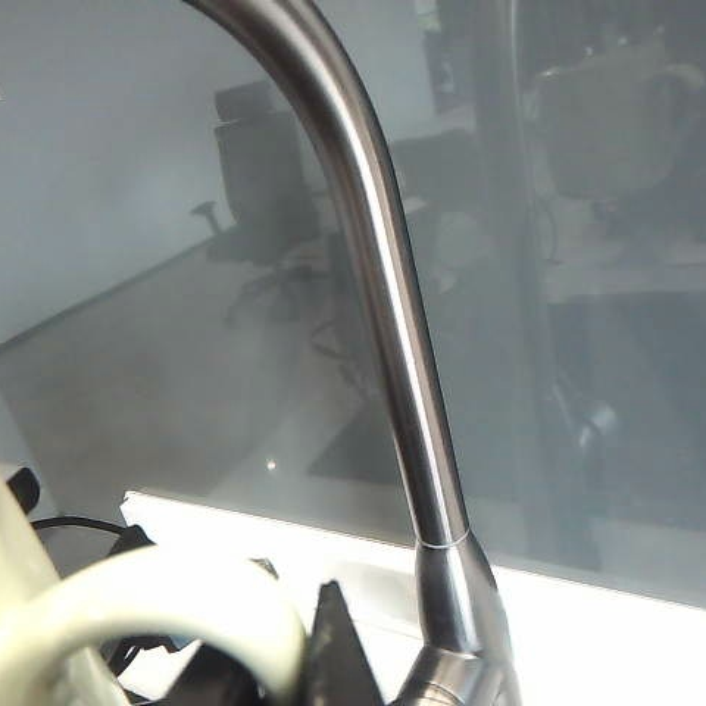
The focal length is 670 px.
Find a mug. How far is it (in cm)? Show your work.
Location: (614, 111)
Edge pixels: (605, 53), (646, 188)
Apparent span = √((646 - 605)² + (188 - 53)²) = 141 px
Actual span ≈ 5.1 cm
Distance from the camera = focal length × actual span / apparent span = 670 × 5.1 / 141 = 24.2 cm
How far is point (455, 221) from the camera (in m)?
0.294
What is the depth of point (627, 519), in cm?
32.5
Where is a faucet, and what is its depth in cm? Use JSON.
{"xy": [462, 665], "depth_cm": 30.6}
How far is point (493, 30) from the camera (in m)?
0.252
